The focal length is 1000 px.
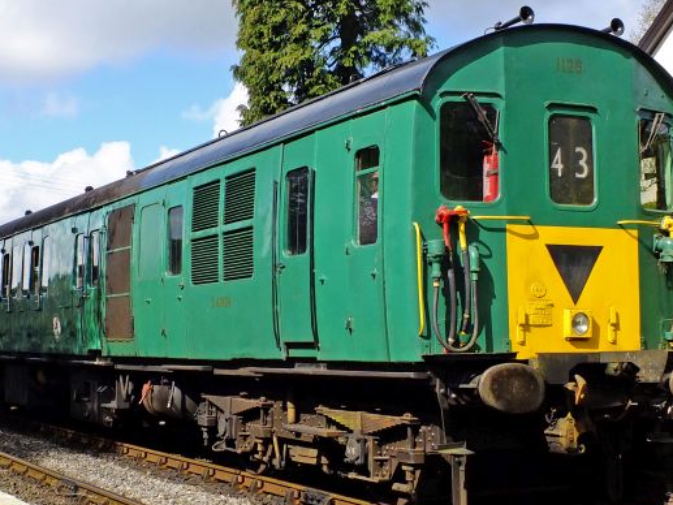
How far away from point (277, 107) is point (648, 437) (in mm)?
18356

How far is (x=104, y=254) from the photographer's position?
1328 centimetres

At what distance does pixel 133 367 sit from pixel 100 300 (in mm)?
1403

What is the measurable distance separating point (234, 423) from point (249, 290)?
1507 millimetres

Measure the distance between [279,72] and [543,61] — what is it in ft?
58.0

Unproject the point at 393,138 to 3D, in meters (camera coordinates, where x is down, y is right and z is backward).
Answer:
(-0.86, 0.43, -7.64)

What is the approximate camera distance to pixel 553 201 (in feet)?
25.4

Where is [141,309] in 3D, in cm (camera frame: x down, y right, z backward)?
(68, -235, -1190)

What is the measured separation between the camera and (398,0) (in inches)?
990

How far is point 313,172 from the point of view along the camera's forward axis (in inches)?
340

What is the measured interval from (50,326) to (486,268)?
9649mm

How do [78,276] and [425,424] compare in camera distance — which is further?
[78,276]

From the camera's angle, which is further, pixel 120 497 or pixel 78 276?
pixel 78 276

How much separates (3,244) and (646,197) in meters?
13.0

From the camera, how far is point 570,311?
7.50 meters

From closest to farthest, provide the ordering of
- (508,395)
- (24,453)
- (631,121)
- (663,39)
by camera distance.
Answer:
(508,395) → (631,121) → (24,453) → (663,39)

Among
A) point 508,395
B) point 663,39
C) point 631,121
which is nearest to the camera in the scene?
point 508,395

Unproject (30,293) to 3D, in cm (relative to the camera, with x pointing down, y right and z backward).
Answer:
(68, -506, -1626)

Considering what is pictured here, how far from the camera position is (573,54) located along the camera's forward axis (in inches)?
317

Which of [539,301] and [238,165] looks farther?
[238,165]

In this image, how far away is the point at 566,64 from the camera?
8.01 meters

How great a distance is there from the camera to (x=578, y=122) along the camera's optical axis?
8011 mm

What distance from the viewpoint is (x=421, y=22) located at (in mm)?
25786
